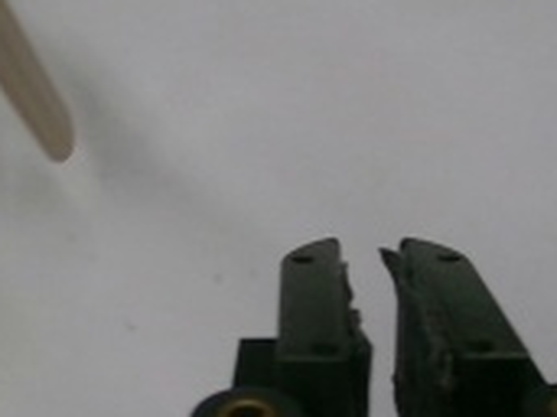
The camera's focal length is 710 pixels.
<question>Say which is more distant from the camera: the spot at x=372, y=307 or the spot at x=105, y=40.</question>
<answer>Looks like the spot at x=105, y=40.</answer>
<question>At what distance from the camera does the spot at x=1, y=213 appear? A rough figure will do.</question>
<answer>22 centimetres.</answer>
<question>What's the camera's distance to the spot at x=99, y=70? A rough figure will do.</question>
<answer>The spot at x=99, y=70 sits about 25 centimetres away.</answer>
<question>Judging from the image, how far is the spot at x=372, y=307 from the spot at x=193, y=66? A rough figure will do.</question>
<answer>That's roughly 11 centimetres.</answer>
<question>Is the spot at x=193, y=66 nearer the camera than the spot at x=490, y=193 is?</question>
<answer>No</answer>
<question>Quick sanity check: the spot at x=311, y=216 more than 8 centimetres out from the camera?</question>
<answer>Yes</answer>
